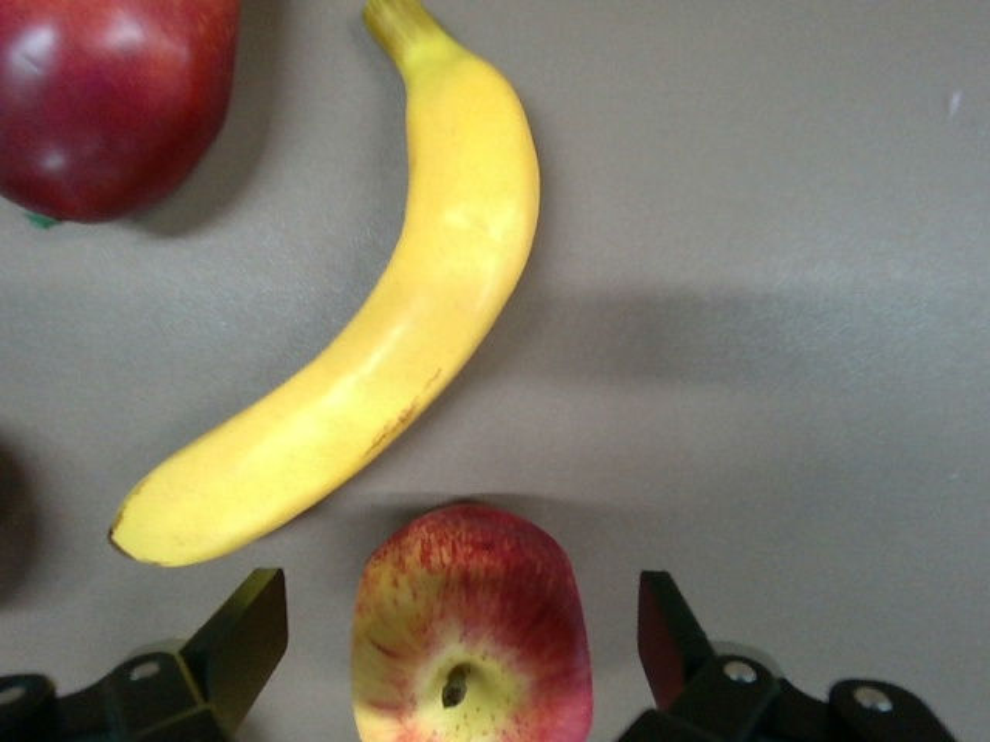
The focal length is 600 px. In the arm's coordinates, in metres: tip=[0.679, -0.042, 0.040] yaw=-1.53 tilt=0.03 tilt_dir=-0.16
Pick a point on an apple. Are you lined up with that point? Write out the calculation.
Apple: pixel (472, 626)
Spot straight below the gripper: (462, 604)
Error right in the image ~ 0.003 m
Error up in the image ~ 0.002 m
Image right, in the arm's axes = (cos(yaw), sin(yaw)) = (cos(-1.53), sin(-1.53)) = (0.041, -0.999)
Image up, in the arm's axes = (-sin(yaw), cos(yaw)) = (0.999, 0.041)
Move = error right * image right + error up * image up = 0.003 * (0.041, -0.999) + 0.002 * (0.999, 0.041) = (0.002, -0.003) m
Target = tip + move = (0.679, -0.042) + (0.002, -0.003) = (0.681, -0.045) m
Length of the move = sqrt(0.002**2 + (-0.003)**2) = 0.004 m
Lined up (within 0.02 m)? 0.004 < 0.02, so yes
